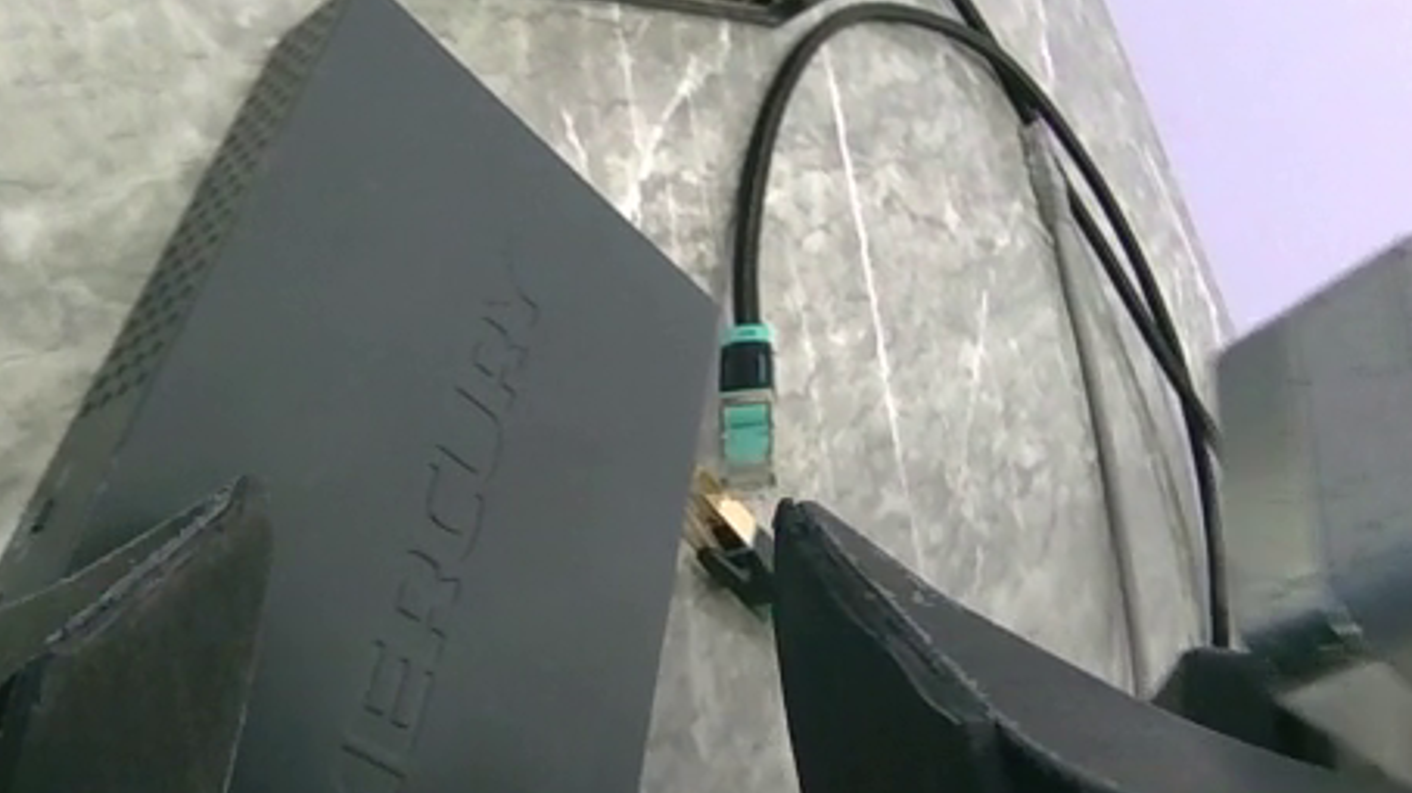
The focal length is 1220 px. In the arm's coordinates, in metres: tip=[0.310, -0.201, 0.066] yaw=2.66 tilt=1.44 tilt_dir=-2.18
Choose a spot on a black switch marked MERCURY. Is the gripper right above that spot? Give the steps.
Black switch marked MERCURY: pixel (415, 555)
Where the gripper would land: (366, 577)
Gap right in the picture ≈ 0.008 m
Gap up in the picture ≈ 0.006 m
Picture right, in the arm's axes = (cos(yaw), sin(yaw)) = (cos(2.66), sin(2.66)) = (-0.886, 0.463)
Picture up, in the arm's axes = (-sin(yaw), cos(yaw)) = (-0.463, -0.886)
Move = gap right × picture right + gap up × picture up = 0.008 × (-0.886, 0.463) + 0.006 × (-0.463, -0.886) = (-0.010, -0.002) m
Target = tip + move = (0.310, -0.201) + (-0.010, -0.002) = (0.300, -0.203) m
Distance to move = √((-0.010)² + (-0.002)²) = 0.010 m
Lined up (within 0.02 m)? 0.010 < 0.02, so yes
